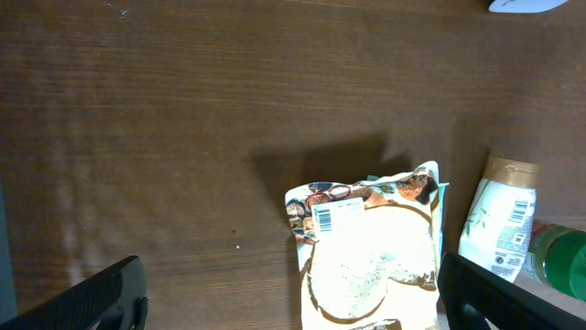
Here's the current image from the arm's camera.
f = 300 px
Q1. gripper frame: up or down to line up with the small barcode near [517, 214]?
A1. Shift down.

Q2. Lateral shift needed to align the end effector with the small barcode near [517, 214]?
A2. 23.3 cm to the right, roughly.

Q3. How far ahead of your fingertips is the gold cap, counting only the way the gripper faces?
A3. It's 20.2 cm.

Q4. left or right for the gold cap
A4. The gold cap? right.

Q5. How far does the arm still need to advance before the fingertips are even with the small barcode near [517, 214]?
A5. Looks like 18.3 cm.

